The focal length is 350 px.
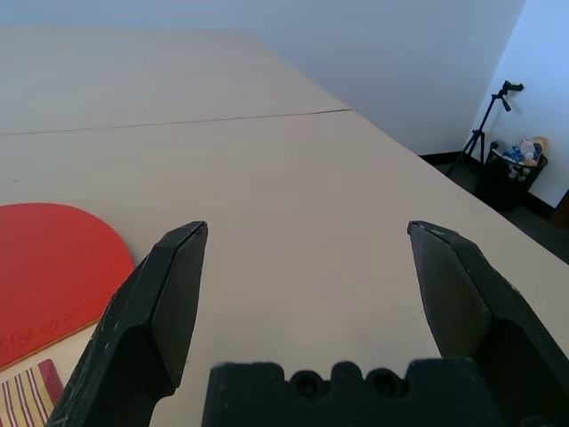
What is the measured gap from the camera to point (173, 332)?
0.08 metres

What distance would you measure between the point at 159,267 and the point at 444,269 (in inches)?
3.09

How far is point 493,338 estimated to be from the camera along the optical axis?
0.08 metres

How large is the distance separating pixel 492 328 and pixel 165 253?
0.08 metres

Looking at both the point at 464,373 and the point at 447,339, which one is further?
the point at 447,339

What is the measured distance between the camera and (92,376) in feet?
0.20

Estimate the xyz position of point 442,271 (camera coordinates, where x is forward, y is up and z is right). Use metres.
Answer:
(0.102, -0.017, 0.048)

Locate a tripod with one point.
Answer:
(480,129)

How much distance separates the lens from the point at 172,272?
84 millimetres

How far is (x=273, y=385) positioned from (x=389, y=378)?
21 millimetres

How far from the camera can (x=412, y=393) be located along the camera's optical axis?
2.36 inches

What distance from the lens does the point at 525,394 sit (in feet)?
0.23

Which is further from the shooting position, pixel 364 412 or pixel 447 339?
pixel 447 339

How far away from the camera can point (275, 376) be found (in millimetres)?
64

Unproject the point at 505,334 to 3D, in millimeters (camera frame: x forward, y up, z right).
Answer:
(78, -27, 51)

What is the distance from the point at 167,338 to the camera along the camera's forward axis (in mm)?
79
